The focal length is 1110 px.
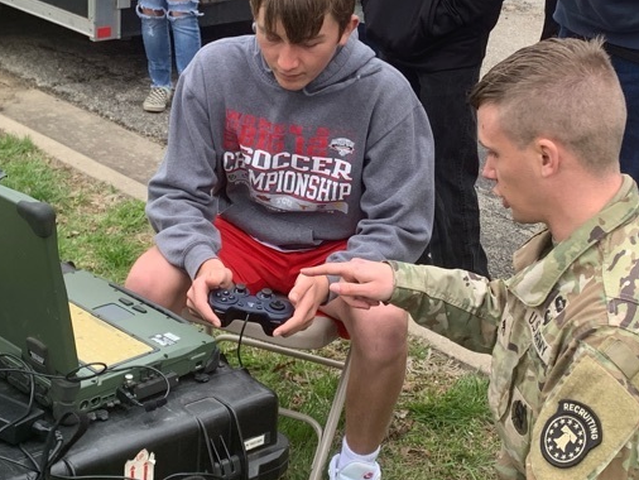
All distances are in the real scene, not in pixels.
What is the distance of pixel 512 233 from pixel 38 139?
7.73 ft

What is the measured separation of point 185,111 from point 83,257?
1.48 metres

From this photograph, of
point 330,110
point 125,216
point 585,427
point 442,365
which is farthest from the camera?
point 125,216

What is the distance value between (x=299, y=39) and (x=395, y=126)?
1.25ft

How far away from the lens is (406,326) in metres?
2.80

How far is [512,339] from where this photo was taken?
7.22ft

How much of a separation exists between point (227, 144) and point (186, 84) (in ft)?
0.67

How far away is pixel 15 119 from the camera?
6.01 m

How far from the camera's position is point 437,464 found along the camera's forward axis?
10.9 ft

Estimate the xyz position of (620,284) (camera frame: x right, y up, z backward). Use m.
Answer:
(0.51, -0.08, -1.90)

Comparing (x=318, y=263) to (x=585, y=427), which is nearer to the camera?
(x=585, y=427)

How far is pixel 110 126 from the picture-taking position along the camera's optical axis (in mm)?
6032

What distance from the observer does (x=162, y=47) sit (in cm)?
615

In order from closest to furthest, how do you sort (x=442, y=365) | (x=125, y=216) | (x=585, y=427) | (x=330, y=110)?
(x=585, y=427) → (x=330, y=110) → (x=442, y=365) → (x=125, y=216)

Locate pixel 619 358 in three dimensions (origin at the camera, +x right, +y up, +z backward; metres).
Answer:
(0.49, -0.19, -1.81)

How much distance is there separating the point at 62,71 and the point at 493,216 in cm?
311

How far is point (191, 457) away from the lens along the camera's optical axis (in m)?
2.36

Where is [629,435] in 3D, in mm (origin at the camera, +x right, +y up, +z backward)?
(495, -312, -1779)

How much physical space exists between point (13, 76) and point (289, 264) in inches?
168

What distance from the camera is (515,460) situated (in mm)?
2207

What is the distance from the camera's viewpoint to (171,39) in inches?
273

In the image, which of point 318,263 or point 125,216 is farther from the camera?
point 125,216

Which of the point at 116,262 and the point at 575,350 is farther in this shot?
the point at 116,262
